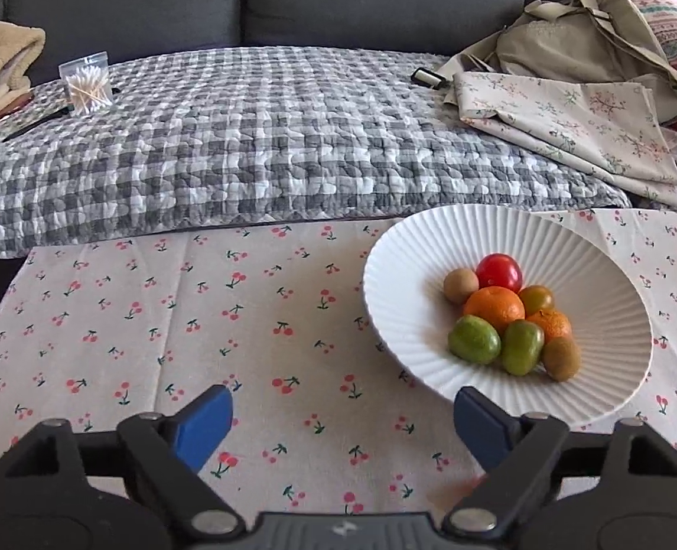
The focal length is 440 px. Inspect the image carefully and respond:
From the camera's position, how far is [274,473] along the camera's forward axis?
23.2 cm

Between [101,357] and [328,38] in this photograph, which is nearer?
[101,357]

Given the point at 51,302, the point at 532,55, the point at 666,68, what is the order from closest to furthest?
the point at 51,302, the point at 666,68, the point at 532,55

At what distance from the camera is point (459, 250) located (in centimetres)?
34.7

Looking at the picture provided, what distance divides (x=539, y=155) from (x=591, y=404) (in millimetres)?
314

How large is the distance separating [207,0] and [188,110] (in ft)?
1.484

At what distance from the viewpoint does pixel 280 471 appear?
0.762 feet

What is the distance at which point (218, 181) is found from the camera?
39.4cm

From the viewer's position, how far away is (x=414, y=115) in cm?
47.2

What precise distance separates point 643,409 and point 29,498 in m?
0.340

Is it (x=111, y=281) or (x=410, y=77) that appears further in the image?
(x=410, y=77)

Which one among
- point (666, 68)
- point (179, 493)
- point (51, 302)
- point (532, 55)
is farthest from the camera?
point (532, 55)

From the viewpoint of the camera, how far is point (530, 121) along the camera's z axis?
436 mm

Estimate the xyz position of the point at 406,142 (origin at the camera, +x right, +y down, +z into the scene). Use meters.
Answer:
(0.069, -0.136, 0.431)

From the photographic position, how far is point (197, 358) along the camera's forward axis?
29.2cm

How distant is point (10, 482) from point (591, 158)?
54.6cm

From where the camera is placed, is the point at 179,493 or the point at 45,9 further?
the point at 45,9

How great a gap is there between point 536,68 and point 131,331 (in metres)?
0.691

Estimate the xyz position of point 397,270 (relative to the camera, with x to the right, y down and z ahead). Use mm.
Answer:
(43, -3, 315)

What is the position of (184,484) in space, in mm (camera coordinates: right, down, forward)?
(-28, 38, 71)

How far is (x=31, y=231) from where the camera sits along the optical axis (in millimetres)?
381

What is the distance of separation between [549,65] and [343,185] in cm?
47.4

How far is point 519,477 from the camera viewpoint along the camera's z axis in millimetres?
69
